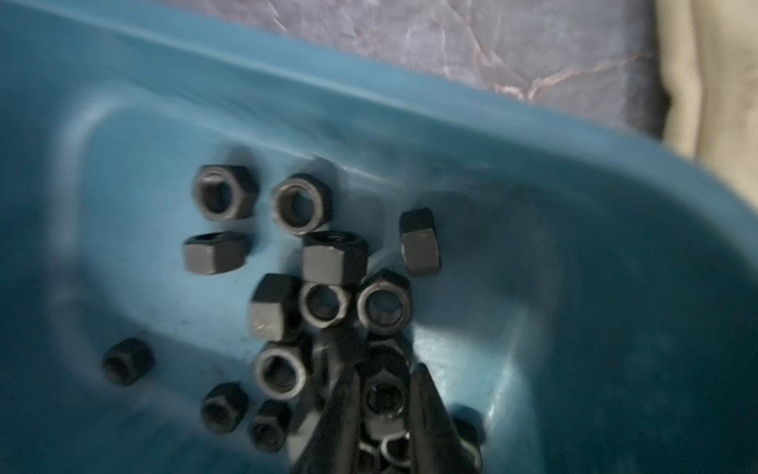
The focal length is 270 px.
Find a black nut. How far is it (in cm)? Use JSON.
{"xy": [127, 359], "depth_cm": 12.4}
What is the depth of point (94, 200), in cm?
12.1
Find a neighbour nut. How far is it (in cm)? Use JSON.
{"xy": [214, 252], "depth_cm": 9.8}
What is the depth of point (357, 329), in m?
0.110
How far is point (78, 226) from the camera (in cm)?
12.5
